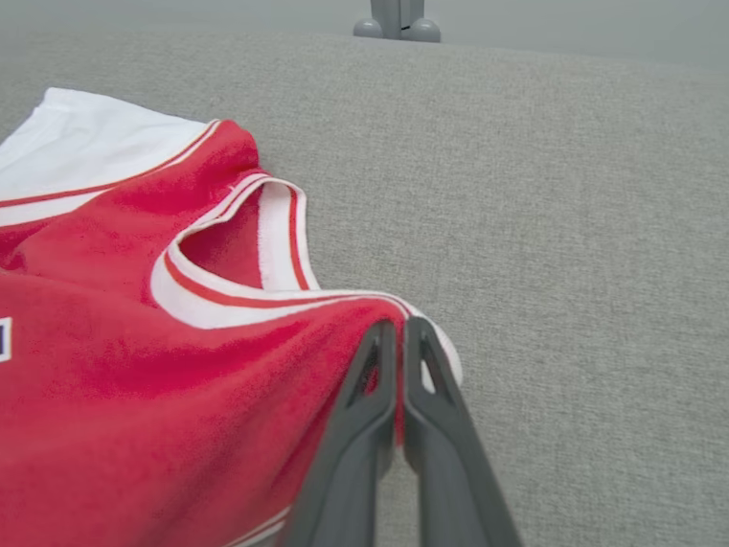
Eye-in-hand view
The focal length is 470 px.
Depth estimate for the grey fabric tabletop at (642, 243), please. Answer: 21.2 centimetres
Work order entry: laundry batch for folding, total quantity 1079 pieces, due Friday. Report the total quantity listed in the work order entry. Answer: The total quantity listed is 1079 pieces.
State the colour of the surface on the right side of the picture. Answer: The surface is grey.
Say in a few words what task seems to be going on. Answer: Handling or folding a garment
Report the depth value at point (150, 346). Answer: 14.0 centimetres
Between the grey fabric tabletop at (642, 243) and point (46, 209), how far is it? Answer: 27.0 centimetres
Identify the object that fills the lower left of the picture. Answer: It is a sleeveless sports jersey.
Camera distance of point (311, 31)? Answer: 61.6 centimetres
